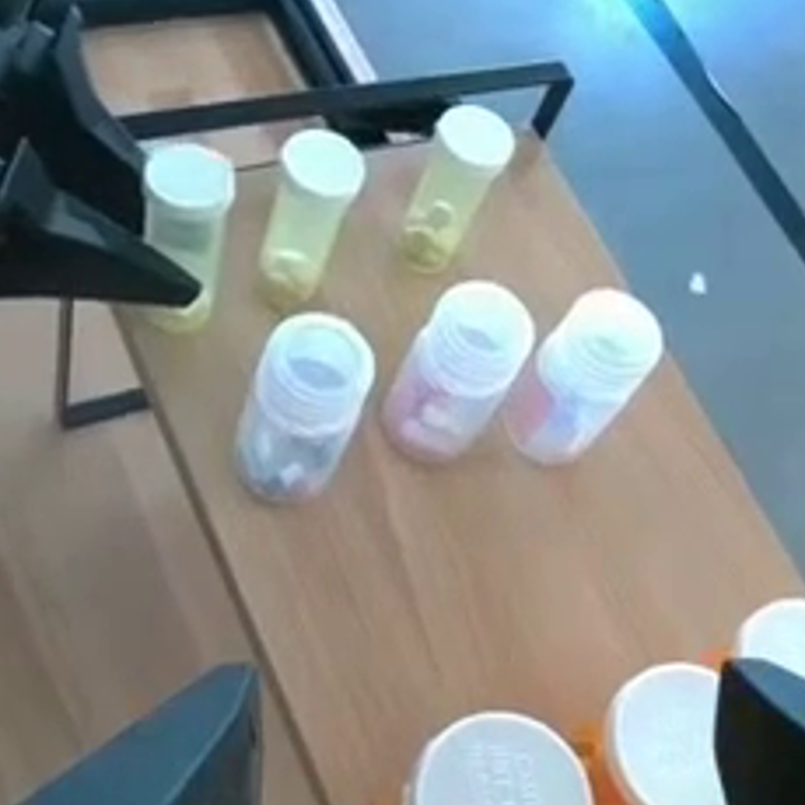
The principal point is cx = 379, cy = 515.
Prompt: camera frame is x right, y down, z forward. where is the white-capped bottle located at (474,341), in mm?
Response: (22, -51, 341)

